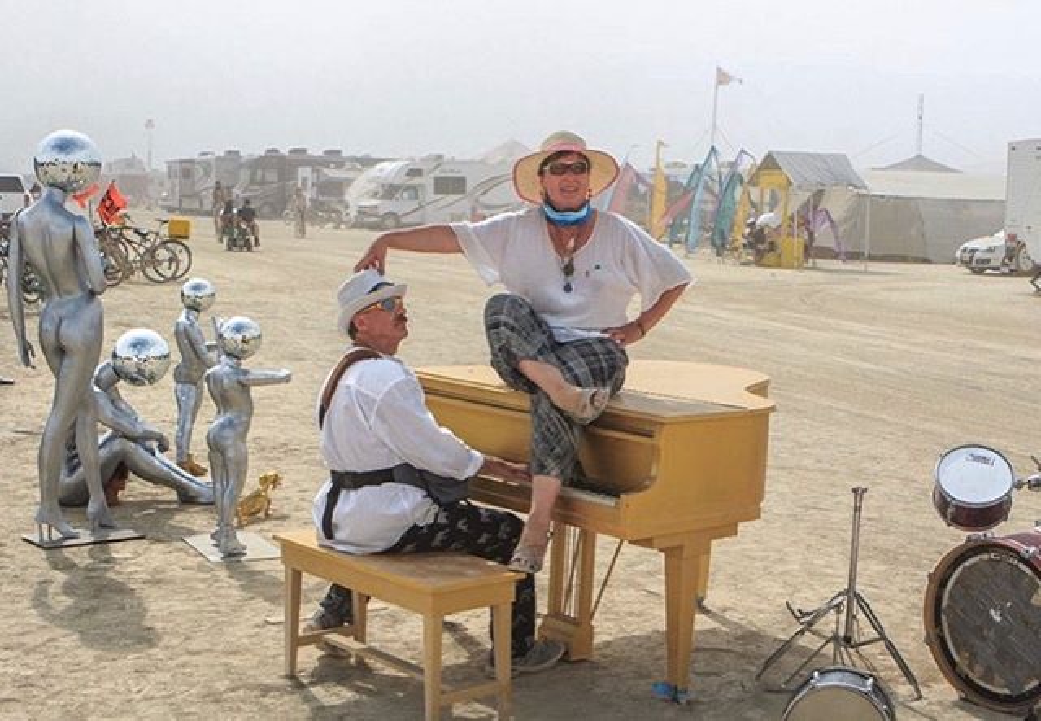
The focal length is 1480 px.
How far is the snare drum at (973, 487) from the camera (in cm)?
474.6
